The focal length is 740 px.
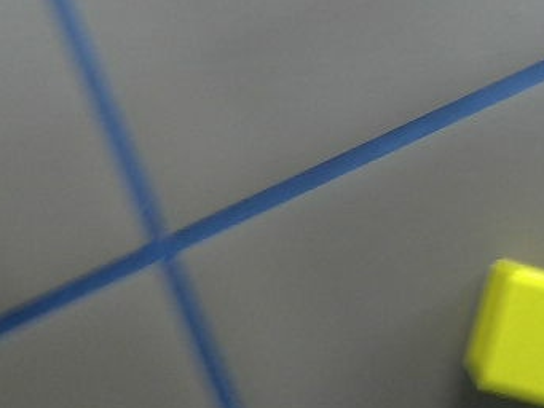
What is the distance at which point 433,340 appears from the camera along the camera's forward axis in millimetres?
362

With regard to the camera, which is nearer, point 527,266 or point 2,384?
point 527,266

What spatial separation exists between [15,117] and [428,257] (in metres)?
0.216

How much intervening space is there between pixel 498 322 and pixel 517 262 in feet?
0.171

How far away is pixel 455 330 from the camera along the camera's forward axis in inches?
14.21

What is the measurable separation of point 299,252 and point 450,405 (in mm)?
104

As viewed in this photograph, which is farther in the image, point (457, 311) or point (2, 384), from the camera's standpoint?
point (2, 384)

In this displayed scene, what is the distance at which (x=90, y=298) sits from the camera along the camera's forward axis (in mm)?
379

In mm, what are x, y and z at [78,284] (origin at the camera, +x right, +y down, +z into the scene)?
(-95, 39, 379)

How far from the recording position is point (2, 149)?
38.0 cm

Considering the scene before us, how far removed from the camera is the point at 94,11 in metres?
0.374

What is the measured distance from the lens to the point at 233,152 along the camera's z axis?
369 millimetres

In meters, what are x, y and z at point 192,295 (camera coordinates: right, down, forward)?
(-0.039, 0.045, 0.374)

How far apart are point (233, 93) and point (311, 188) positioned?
2.42 inches

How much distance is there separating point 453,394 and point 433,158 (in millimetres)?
114

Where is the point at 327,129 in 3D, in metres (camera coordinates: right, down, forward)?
(0.028, -0.037, 0.364)

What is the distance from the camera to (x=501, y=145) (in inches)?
14.02

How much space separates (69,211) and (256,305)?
0.103 meters

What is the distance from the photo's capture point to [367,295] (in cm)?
36.5

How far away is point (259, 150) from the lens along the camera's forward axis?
36.8 cm
